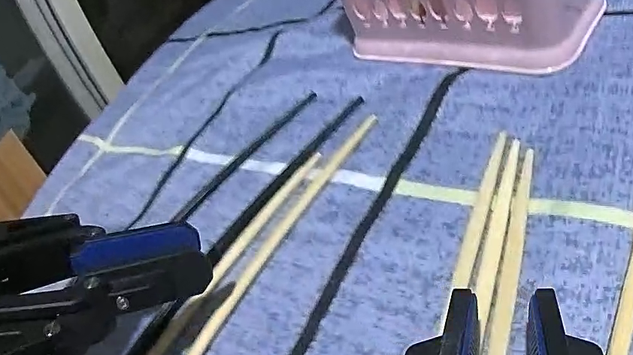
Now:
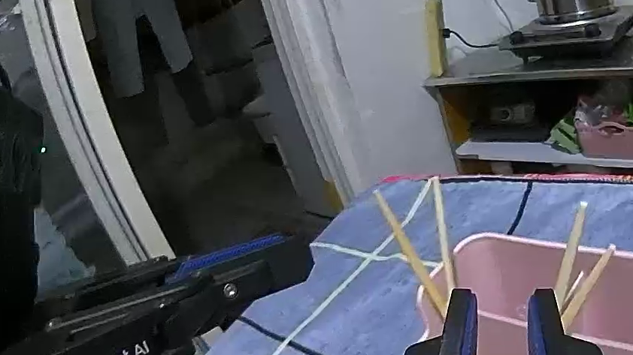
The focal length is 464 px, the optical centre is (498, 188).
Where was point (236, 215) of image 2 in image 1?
hidden
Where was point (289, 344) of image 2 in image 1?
[209, 37]
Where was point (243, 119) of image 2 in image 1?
out of view
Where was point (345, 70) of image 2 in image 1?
out of view
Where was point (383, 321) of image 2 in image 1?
out of view
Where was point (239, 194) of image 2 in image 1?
hidden
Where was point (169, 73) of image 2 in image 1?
out of view
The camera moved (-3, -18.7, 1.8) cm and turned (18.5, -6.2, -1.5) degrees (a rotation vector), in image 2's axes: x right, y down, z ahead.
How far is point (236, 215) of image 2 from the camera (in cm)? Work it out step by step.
Same point in image 1: hidden, so can't triangulate
Depth by eye ~ 247.3 cm
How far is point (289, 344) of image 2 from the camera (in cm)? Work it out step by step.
Same point in image 1: (209, 37)
Lens distortion: too large to triangulate
Depth by eye ~ 42.7 cm
